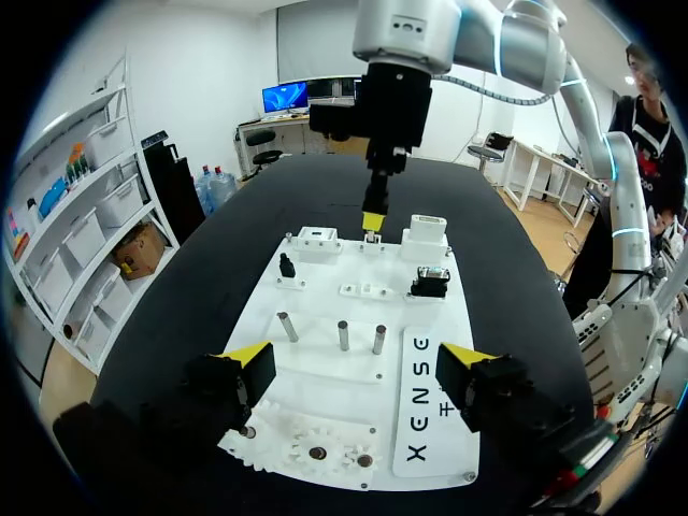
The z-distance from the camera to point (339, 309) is 9.5 inches.
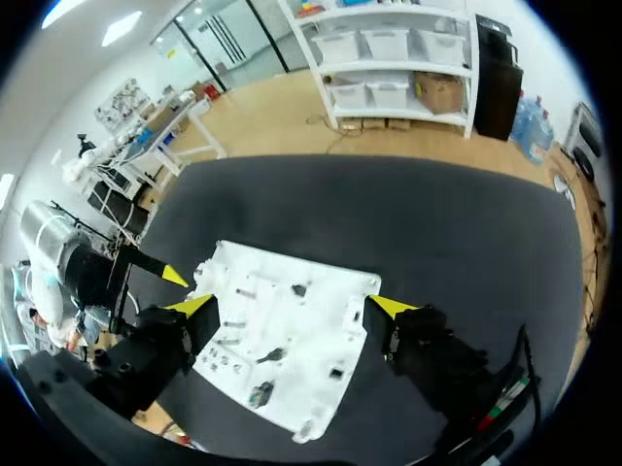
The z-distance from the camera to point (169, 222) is 19.6 inches.
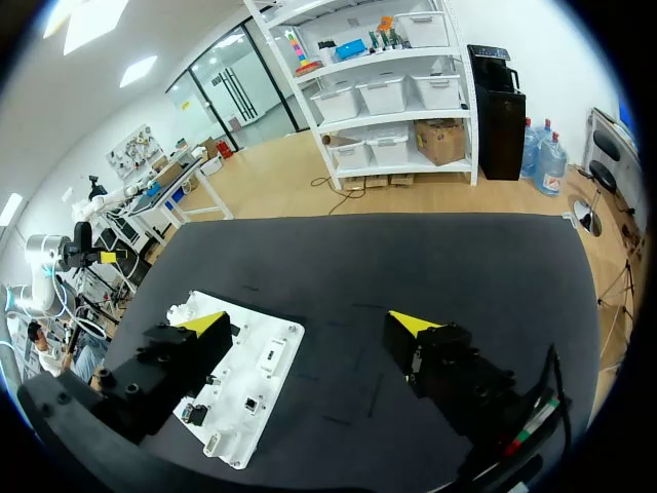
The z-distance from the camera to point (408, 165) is 53.7 inches.
